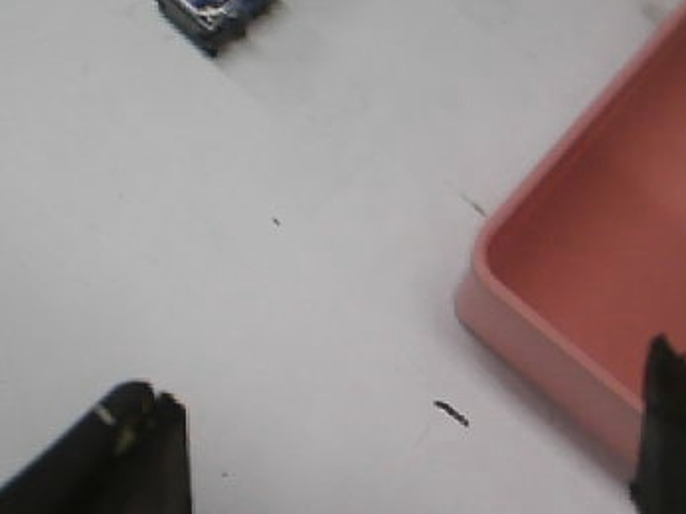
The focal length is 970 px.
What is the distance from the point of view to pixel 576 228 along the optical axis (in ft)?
1.275

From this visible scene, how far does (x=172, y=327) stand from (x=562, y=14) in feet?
0.687

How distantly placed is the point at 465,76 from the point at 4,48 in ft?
0.611

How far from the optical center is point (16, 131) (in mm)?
384

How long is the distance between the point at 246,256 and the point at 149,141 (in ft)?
0.198

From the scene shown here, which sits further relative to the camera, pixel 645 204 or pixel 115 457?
pixel 645 204

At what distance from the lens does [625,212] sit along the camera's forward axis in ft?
1.283

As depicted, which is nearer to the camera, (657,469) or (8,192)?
(657,469)

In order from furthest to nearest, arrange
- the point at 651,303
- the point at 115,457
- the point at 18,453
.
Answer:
1. the point at 651,303
2. the point at 18,453
3. the point at 115,457

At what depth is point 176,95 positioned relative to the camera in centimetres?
39.3

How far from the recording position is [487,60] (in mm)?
406

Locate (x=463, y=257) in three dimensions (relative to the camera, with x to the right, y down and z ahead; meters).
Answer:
(0.048, 0.000, 0.387)

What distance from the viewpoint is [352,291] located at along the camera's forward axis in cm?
38.2

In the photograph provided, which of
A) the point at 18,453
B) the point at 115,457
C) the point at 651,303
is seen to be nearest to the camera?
the point at 115,457

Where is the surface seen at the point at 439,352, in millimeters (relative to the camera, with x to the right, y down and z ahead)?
(38, 37, 379)

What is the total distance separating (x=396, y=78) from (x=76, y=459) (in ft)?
1.064

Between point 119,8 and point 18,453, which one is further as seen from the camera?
point 119,8

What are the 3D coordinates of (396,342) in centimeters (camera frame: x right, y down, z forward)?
(2.1, 3.3, 37.9)

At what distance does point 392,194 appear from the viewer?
391mm

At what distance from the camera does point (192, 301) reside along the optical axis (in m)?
0.376

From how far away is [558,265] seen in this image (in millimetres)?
385

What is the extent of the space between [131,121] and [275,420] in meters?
0.130

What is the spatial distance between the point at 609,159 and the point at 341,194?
0.112 m
